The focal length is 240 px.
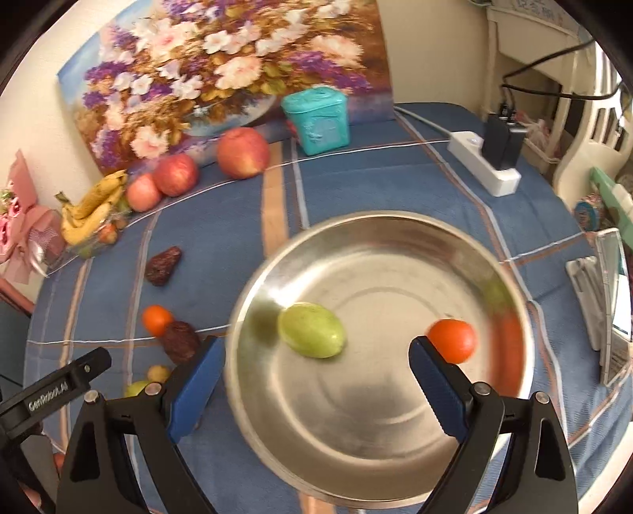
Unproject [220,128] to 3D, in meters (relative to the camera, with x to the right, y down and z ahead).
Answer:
(-0.162, -0.244, 0.338)

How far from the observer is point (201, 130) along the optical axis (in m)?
0.33

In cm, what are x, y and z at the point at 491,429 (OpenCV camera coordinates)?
(5.1, 4.6, 4.5)

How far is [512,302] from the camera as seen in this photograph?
145 millimetres

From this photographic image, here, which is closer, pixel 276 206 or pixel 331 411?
pixel 331 411

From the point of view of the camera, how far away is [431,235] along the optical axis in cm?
19.7

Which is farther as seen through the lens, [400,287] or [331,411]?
[400,287]

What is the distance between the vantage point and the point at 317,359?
187 mm

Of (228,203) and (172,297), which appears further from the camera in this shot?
(228,203)

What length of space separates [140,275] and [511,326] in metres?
0.42

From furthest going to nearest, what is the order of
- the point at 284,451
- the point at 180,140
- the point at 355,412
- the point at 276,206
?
1. the point at 180,140
2. the point at 276,206
3. the point at 355,412
4. the point at 284,451

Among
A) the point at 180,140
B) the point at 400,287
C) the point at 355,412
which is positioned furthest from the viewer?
the point at 180,140

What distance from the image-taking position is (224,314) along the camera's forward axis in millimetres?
221

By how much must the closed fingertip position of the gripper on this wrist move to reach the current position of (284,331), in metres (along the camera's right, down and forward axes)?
(-0.025, 0.009, 0.051)

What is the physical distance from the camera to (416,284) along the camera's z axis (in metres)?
0.20

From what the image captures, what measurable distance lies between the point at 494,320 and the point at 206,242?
31.1 cm

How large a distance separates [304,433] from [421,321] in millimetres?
130

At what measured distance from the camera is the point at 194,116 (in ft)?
1.02

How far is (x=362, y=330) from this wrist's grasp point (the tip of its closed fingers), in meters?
0.07

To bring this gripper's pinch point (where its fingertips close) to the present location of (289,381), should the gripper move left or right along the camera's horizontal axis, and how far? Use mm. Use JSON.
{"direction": "left", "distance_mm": 22}

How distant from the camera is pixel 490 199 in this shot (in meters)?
0.23

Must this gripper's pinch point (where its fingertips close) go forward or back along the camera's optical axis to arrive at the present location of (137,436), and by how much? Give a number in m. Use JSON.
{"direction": "back", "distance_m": 0.087}

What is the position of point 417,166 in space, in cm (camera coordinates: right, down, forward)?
(13.4, -13.8, 27.6)

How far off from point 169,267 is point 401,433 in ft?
0.96

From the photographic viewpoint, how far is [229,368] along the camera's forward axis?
0.532 ft

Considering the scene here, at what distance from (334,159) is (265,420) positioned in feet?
1.03
